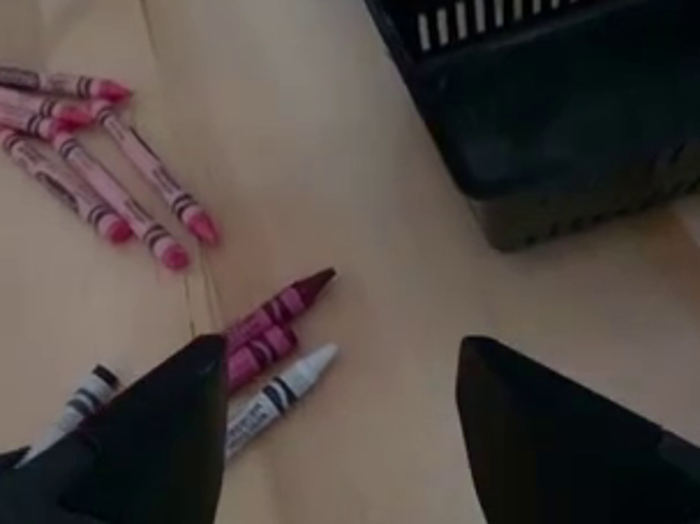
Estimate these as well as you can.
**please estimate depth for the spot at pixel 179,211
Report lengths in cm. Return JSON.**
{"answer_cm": 25.1}

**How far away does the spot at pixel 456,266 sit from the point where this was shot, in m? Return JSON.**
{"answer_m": 0.231}

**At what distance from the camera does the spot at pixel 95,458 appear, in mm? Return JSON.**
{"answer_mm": 67}

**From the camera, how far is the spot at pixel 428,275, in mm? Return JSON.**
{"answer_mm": 231}

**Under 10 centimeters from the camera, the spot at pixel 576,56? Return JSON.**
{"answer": false}

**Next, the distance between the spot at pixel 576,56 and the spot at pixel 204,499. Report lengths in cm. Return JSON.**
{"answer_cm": 22.6}

